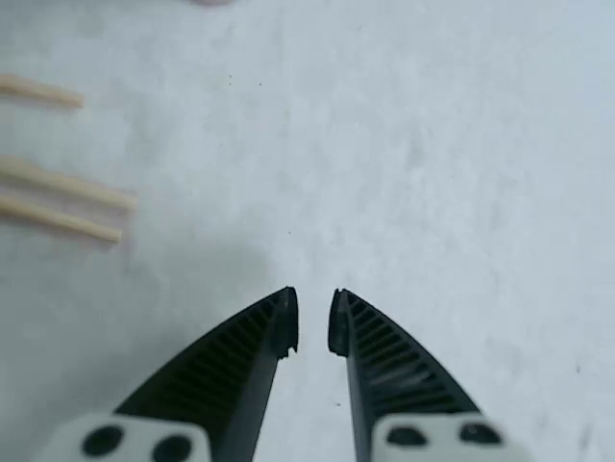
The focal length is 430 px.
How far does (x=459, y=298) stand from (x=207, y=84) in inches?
4.87

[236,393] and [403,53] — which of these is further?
[403,53]

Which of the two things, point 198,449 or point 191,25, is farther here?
point 191,25

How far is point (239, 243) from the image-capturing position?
0.477 feet

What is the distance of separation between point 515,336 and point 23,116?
0.190 metres

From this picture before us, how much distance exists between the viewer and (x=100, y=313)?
0.418ft

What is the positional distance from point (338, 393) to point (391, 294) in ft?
0.131

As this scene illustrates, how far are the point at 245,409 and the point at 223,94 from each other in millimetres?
108

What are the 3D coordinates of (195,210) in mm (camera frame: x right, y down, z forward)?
(-40, -7, 143)

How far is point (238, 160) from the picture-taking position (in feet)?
0.495

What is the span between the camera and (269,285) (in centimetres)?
14.6

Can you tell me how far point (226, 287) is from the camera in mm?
141

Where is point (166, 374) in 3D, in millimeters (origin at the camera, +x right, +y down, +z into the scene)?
(-32, 30, 92)

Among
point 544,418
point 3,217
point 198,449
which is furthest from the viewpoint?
point 544,418

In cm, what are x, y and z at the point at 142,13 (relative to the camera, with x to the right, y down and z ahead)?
(-6.1, -7.5, 15.0)

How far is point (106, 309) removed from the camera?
12.8cm

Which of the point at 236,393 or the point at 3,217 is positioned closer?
the point at 236,393

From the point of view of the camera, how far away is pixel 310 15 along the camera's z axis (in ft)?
0.569

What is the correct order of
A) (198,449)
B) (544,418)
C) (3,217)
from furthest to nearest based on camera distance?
(544,418) > (3,217) > (198,449)

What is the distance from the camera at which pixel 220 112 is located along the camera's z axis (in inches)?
5.99

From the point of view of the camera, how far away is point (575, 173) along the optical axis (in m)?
0.205

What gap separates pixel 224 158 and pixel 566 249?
153 mm

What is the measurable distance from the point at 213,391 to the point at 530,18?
228mm
